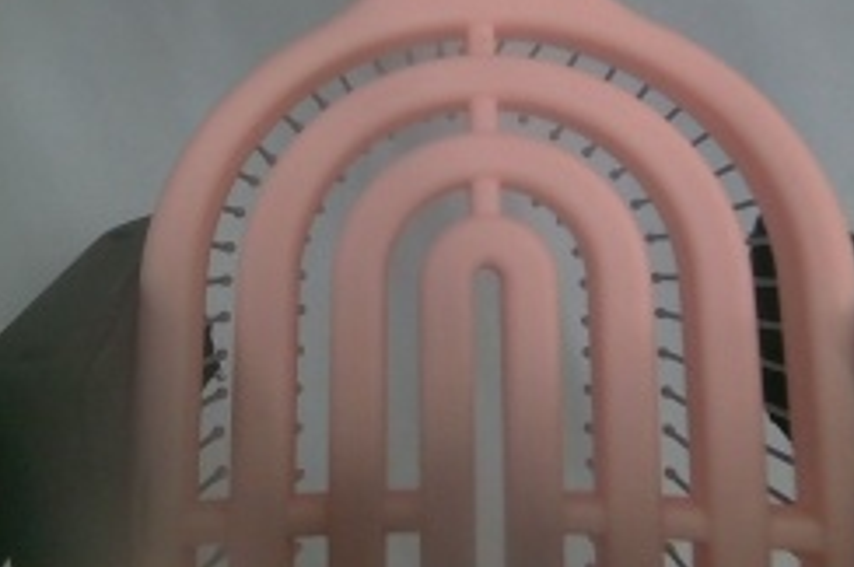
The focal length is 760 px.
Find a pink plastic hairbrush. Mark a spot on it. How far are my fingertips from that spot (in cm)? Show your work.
Where the fingertips would meet: pixel (461, 248), depth: about 11.2 cm
Pink plastic hairbrush: pixel (491, 131), depth: about 7.4 cm
Forward = object depth - fingertip depth = 7.4 - 11.2 = -3.8 cm
Right of the fingertips: about 0.0 cm
Down from the fingertips: about -1.4 cm
Distance = sqrt(forward^2 + right^2 + down^2) = sqrt((-3.8)^2 + 0.0^2 + (-1.4)^2) = 4.0 cm
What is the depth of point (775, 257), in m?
0.073
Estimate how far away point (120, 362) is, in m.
0.070
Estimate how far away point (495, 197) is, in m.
0.072
